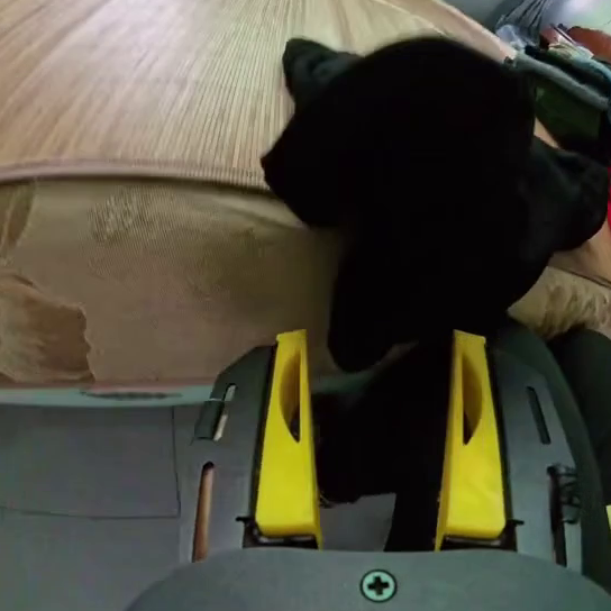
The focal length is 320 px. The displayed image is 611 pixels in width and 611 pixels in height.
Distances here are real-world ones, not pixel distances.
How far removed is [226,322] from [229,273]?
47 mm

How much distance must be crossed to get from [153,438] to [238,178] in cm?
72.4

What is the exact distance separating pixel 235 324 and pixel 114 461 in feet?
2.232

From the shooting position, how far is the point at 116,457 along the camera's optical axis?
2.203 feet

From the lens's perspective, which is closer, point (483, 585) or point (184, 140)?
point (483, 585)

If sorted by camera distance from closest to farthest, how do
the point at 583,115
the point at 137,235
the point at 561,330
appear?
the point at 137,235, the point at 561,330, the point at 583,115

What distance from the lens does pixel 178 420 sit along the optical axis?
0.762 m

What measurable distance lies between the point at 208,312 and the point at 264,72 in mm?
278

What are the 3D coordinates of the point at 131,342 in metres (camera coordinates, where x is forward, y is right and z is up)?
(0.252, -0.148, -0.027)

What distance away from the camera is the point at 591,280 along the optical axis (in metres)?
0.427

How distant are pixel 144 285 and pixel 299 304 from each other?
0.410 feet

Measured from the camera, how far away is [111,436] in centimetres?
69.2

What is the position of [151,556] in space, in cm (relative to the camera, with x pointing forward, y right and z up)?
(58.3, -41.4, -57.6)

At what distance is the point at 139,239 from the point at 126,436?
0.695 m

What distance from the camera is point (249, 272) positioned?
0.245m

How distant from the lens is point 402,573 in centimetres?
4.1

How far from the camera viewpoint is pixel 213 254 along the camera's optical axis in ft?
0.764

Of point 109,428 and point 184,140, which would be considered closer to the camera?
point 184,140

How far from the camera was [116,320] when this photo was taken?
0.235 metres

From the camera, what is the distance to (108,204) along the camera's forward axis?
20.6 centimetres

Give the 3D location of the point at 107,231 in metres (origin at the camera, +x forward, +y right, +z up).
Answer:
(0.208, -0.144, 0.054)

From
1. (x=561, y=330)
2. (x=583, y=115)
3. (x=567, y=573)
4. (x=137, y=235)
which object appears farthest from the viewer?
(x=583, y=115)

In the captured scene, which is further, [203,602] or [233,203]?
[233,203]
